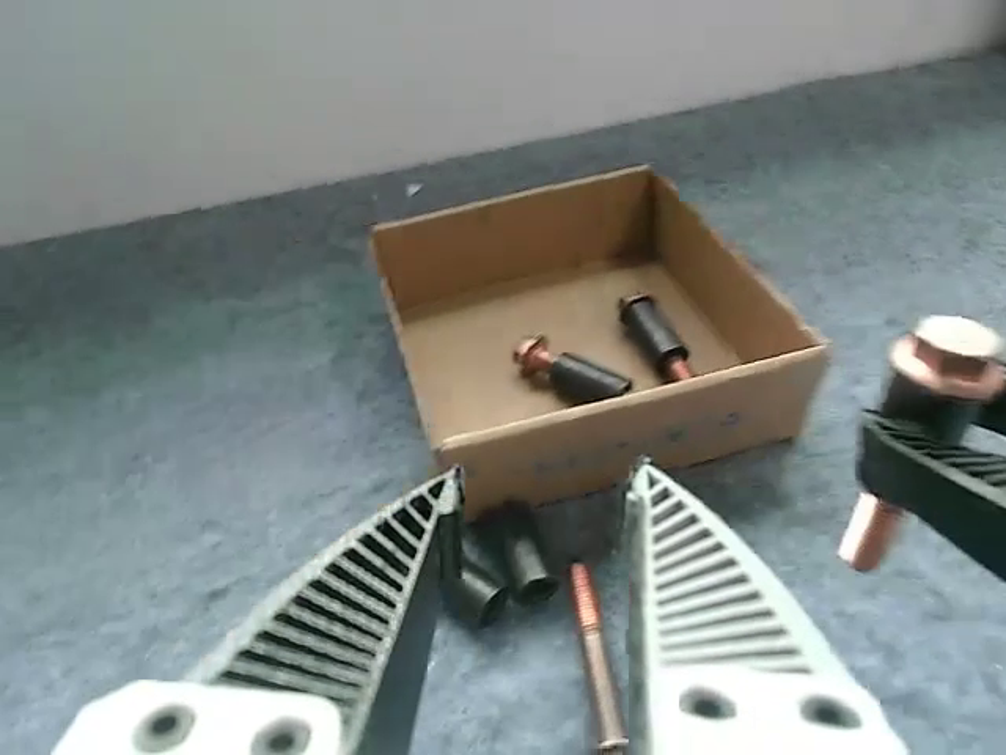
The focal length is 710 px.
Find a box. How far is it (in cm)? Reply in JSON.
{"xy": [629, 433], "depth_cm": 26.4}
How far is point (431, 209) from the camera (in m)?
0.449
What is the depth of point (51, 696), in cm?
24.8
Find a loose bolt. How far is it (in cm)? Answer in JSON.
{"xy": [596, 662], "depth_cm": 23.2}
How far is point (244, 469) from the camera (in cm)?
31.3
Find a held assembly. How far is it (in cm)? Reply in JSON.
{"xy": [936, 379], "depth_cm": 14.1}
